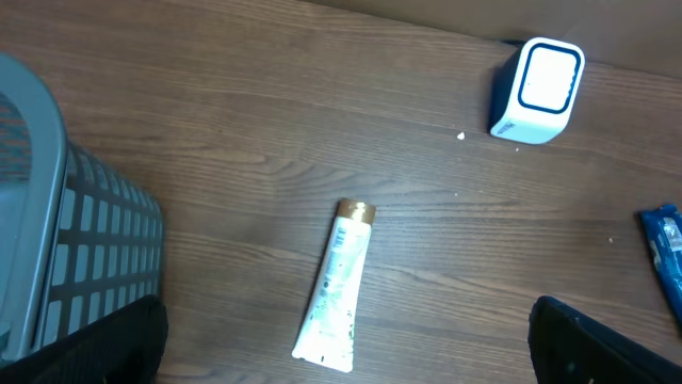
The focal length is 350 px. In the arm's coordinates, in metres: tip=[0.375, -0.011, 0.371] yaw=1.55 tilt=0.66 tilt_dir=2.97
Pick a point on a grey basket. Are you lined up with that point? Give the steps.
Grey basket: pixel (81, 220)
Spot straight below the gripper: (309, 271)
Offset right in the image ~ -0.166 m
Offset up in the image ~ 0.041 m
Image right, in the arm's axes = (cos(yaw), sin(yaw)) = (cos(1.55), sin(1.55)) = (0.021, 1.000)
Image up, in the arm's axes = (-sin(yaw), cos(yaw)) = (-1.000, 0.021)
Move = offset right * image right + offset up * image up = -0.166 * (0.021, 1.000) + 0.041 * (-1.000, 0.021) = (-0.044, -0.165) m
Target = tip + move = (0.375, -0.011) + (-0.044, -0.165) = (0.331, -0.176) m
Length of the move = sqrt((-0.044)**2 + (-0.165)**2) = 0.171 m
Lined up (within 0.02 m)? 0.171 >= 0.02, so no
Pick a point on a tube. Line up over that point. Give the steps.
Tube: pixel (323, 347)
Spot straight below the gripper: (309, 271)
Offset right in the image ~ 0.020 m
Offset up in the image ~ -0.093 m
Image right, in the arm's axes = (cos(yaw), sin(yaw)) = (cos(1.55), sin(1.55)) = (0.021, 1.000)
Image up, in the arm's axes = (-sin(yaw), cos(yaw)) = (-1.000, 0.021)
Move = offset right * image right + offset up * image up = 0.020 * (0.021, 1.000) + (-0.093) * (-1.000, 0.021) = (0.093, 0.018) m
Target = tip + move = (0.375, -0.011) + (0.093, 0.018) = (0.468, 0.007) m
Length of the move = sqrt(0.093**2 + 0.018**2) = 0.095 m
Lined up before the move (within 0.02 m)? 0.095 >= 0.02, so no
